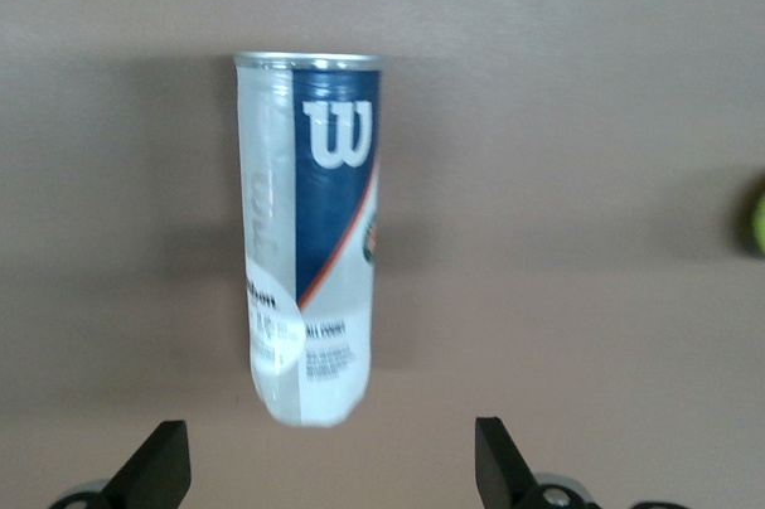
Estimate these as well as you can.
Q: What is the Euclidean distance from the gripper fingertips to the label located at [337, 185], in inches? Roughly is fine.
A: 4 inches
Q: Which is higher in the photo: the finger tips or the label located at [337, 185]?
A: the label located at [337, 185]
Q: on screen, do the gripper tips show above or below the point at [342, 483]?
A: above
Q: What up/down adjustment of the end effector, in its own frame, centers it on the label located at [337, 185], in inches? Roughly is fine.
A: 3 inches up
